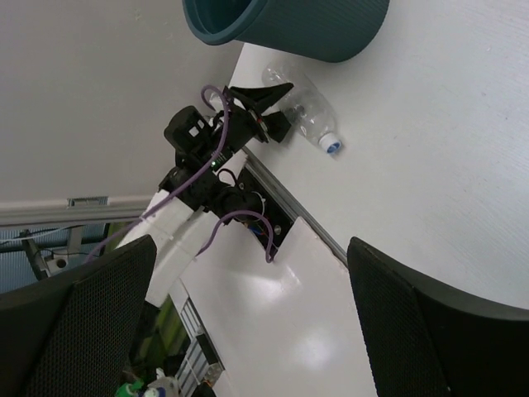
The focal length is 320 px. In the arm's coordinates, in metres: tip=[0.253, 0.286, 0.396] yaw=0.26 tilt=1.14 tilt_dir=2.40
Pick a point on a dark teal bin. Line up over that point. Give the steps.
Dark teal bin: pixel (329, 31)
Spot straight below the gripper: (491, 215)
Error right in the image ≈ -0.161 m
Error up in the image ≈ 0.250 m
Image right, in the arm's axes = (cos(yaw), sin(yaw)) = (cos(0.26), sin(0.26)) = (0.966, 0.257)
Image up, in the arm's axes = (-sin(yaw), cos(yaw)) = (-0.257, 0.966)
Move = error right · image right + error up · image up = -0.161 · (0.966, 0.257) + 0.250 · (-0.257, 0.966) = (-0.220, 0.200) m
Goal = tip + move = (0.253, 0.286) + (-0.220, 0.200) = (0.033, 0.486) m
Distance to move = √((-0.220)² + 0.200²) = 0.297 m
Lined up before the move (within 0.02 m)? 0.297 ≥ 0.02, so no
